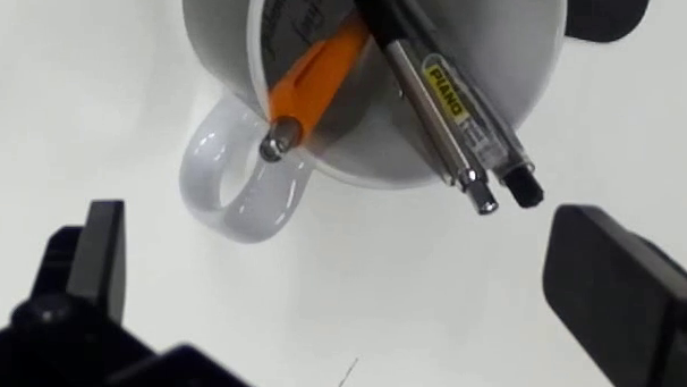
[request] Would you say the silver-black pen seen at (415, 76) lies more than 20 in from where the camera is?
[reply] no
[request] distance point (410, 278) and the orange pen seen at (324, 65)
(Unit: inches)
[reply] 6.1
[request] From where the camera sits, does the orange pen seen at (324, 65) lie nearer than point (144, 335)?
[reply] yes
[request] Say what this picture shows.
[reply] A light-coloured mug holding several pens sits on a white surface, with dark gripper fingers at the edges of the view.
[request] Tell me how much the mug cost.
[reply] The photo doesn't show what the mug cost, so I can't tell.
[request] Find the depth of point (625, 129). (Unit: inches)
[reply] 14.5
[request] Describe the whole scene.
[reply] A pale mug with a glossy white handle is at the top of the view, with an orange pen, a silver and black pen and a clear pen with a yellow label sticking out of it. The surface around it is white and mostly empty, apart from a thin dark mark near the bottom. Dark gripper fingers come in from the left and right edges.
